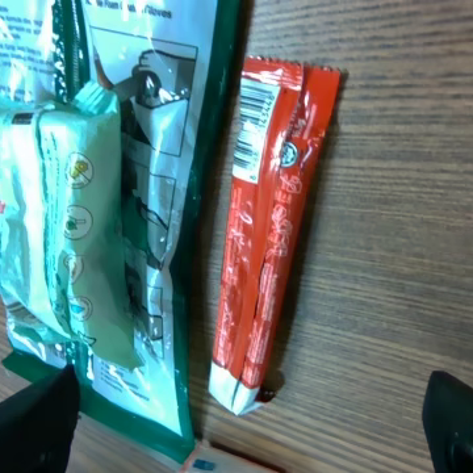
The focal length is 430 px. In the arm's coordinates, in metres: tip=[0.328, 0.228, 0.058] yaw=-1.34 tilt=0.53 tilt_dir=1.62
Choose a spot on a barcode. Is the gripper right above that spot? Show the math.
Barcode: pixel (255, 125)
Spot straight below the gripper: (348, 277)
Offset right in the picture ≈ -0.032 m
Offset up in the picture ≈ 0.052 m
Picture right, in the arm's axes = (cos(yaw), sin(yaw)) = (cos(-1.34), sin(-1.34)) = (0.229, -0.973)
Picture up, in the arm's axes = (-sin(yaw), cos(yaw)) = (0.973, 0.229)
Move = offset right * picture right + offset up * picture up = -0.032 * (0.229, -0.973) + 0.052 * (0.973, 0.229) = (0.043, 0.043) m
Target = tip + move = (0.328, 0.228) + (0.043, 0.043) = (0.371, 0.271) m
Distance to move = sqrt(0.043^2 + 0.043^2) = 0.061 m
Lined up (within 0.02 m)? 0.061 >= 0.02, so no
